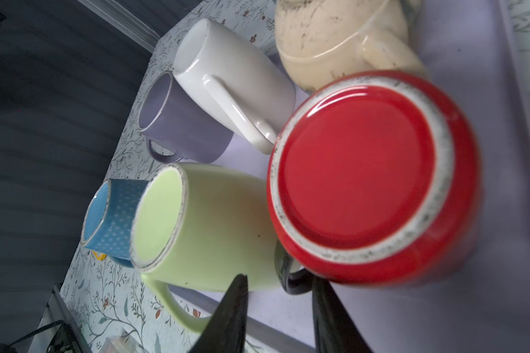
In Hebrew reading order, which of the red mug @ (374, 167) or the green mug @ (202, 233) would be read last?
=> the green mug
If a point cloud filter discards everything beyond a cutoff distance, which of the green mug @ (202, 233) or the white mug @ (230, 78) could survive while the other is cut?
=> the green mug
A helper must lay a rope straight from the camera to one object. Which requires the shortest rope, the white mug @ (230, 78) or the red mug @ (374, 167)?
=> the red mug
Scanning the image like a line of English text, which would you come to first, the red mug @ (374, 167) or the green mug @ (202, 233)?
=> the green mug
